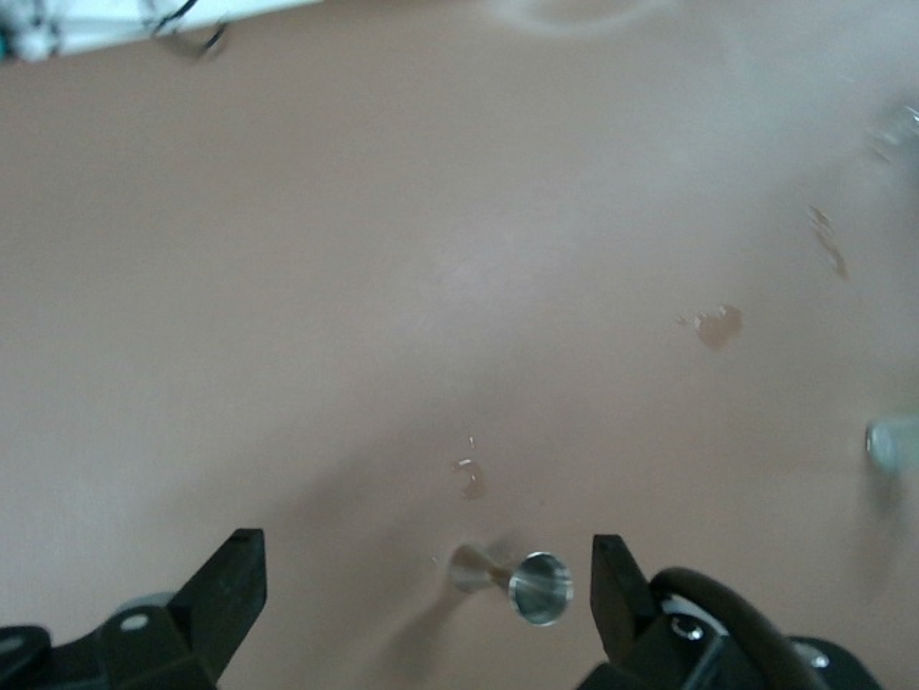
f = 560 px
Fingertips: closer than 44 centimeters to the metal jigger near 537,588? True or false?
True.
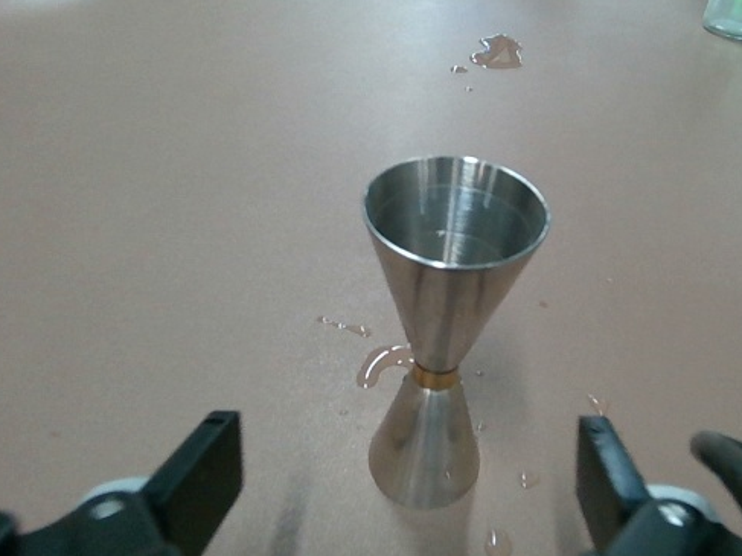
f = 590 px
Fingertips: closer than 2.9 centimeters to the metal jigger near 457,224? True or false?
False.
